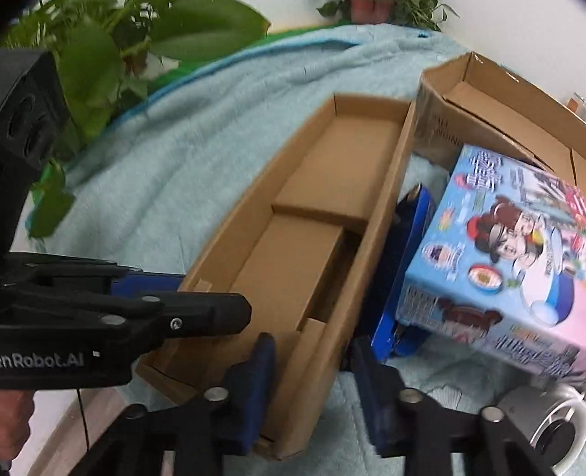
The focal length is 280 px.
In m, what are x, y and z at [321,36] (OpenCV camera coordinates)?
(0.047, -0.399, 0.443)

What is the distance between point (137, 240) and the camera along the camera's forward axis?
20.7cm

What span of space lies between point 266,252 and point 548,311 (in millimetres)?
161

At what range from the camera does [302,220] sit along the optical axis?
178 mm

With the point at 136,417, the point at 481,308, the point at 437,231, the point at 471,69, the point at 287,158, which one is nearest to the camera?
the point at 136,417

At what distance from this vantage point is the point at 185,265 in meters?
0.191

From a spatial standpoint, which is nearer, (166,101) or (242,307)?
(242,307)

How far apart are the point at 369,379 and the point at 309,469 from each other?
0.089 metres

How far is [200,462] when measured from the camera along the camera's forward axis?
4.6 centimetres

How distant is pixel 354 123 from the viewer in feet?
0.771

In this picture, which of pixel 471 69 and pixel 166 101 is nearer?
pixel 166 101

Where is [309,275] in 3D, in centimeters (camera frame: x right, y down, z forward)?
(0.9, 2.0, 14.8)

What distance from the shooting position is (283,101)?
0.329m

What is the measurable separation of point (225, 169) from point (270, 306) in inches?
6.17

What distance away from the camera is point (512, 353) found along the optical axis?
4.02 inches

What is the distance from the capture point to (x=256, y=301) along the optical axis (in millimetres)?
146

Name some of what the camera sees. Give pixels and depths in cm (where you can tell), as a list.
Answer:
- colourful cartoon-printed box (511, 252): 11.7 cm
- blue box (411, 274)
- large open cardboard carton (538, 103)

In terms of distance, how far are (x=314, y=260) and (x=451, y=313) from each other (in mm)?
78
